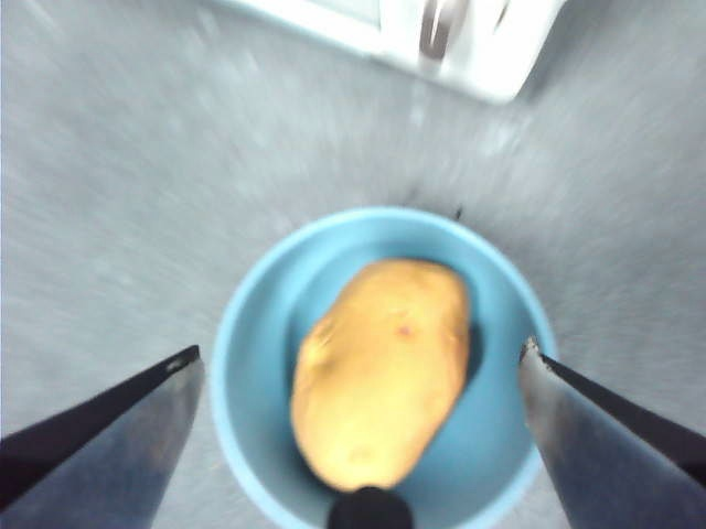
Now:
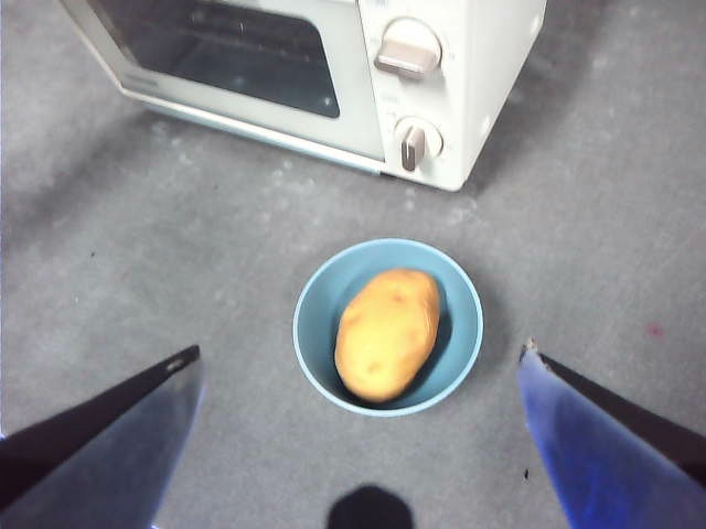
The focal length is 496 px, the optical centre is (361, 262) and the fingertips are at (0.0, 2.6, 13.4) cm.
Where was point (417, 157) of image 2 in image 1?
[450, 38]
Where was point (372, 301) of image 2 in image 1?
[358, 333]
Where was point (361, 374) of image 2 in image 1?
[336, 462]
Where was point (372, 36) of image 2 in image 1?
out of view
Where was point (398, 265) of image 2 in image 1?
[403, 251]
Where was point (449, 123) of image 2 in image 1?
out of view
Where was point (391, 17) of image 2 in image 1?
out of view
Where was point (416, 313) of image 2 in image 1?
[435, 361]
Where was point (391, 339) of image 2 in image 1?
[390, 413]
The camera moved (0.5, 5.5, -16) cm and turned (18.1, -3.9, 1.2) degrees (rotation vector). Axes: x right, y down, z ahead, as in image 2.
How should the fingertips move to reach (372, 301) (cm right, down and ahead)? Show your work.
In image 1: (358, 333)
Lens distortion: small
With the camera's turn undone = (358, 333) rotated by (-18.1, 3.9, -1.2) degrees = (397, 507)
Disparity in y = 507 − 301 = 206 px
Pixels from centre = 507 − 262 = 245 px
Depth = (focal length × move down − pixels from centre × move ahead) ÷ disparity = (496 × 5.5 − 245 × (-16)) ÷ 206 = (2728 − (-3920)) ÷ 206 = 6648 ÷ 206 = 32.3 cm
Right of the camera = (x − centre x) × depth ÷ focal length = (372 − 361) × 32.3 ÷ 496 = 0.7 cm
Down from the camera = (y − centre y) × depth ÷ focal length = (301 − 262) × 32.3 ÷ 496 = 2.5 cm
Offset = (right, down, depth) − fingertips = (0.7, 2.5, 32.3) − (0.0, 2.6, 13.4) = (0.7, -0.1, 18.9) cm
Would the fingertips close on that exact spot? no
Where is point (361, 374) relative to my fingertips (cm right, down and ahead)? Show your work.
In image 1: (336, 462)
Lens distortion: small
With the camera's turn undone = (336, 462) rotated by (-18.1, 3.9, -1.2) degrees = (375, 679)
Disparity in y = 679 − 374 = 305 px
Pixels from centre = 679 − 262 = 417 px
Depth = (focal length × move down − pixels from centre × move ahead) ÷ disparity = (496 × 5.5 − 417 × (-16)) ÷ 305 = (2728 − (-6672)) ÷ 305 = 9400 ÷ 305 = 30.8 cm
Right of the camera = (x − centre x) × depth ÷ focal length = (361 − 361) × 30.8 ÷ 496 = 0.0 cm
Down from the camera = (y − centre y) × depth ÷ focal length = (374 − 262) × 30.8 ÷ 496 = 7.0 cm
Offset = (right, down, depth) − fingertips = (0.0, 7.0, 30.8) − (0.0, 2.6, 13.4) = (0.0, 4.4, 17.4) cm
Would the fingertips close on that exact spot? no
